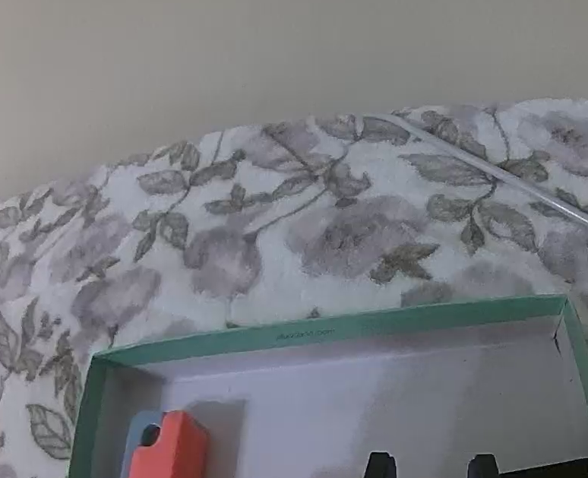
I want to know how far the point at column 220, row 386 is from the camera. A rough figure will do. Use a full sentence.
Measured from the camera, the point at column 220, row 386 is 222 mm away.
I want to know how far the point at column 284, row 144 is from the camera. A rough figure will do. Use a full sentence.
Measured from the camera, the point at column 284, row 144 is 346 mm away.
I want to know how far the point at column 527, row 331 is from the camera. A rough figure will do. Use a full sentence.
Measured from the camera, the point at column 527, row 331 is 187 mm away.
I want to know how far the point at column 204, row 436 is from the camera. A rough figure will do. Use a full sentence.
Measured from the camera, the point at column 204, row 436 is 197 mm away.
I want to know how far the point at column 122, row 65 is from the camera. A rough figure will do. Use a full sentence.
Measured from the camera, the point at column 122, row 65 is 374 mm away.
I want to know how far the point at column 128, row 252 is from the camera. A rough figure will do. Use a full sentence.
Measured from the camera, the point at column 128, row 252 is 318 mm away.
